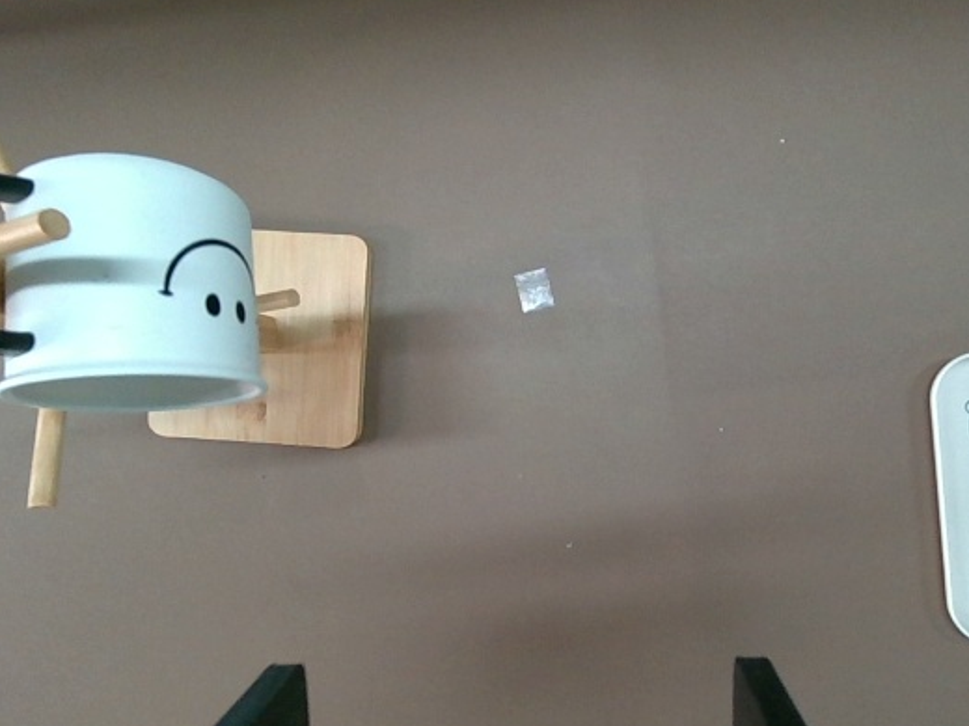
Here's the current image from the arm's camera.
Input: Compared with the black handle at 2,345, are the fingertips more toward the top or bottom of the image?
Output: Bottom.
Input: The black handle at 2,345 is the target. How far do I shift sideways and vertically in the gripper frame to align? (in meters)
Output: 0.184 to the left; 0.075 up
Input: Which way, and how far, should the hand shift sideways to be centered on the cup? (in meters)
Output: 0.149 to the left
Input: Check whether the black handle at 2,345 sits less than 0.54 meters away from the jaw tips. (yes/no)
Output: Yes.
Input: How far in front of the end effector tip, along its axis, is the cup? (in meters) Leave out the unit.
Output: 0.102
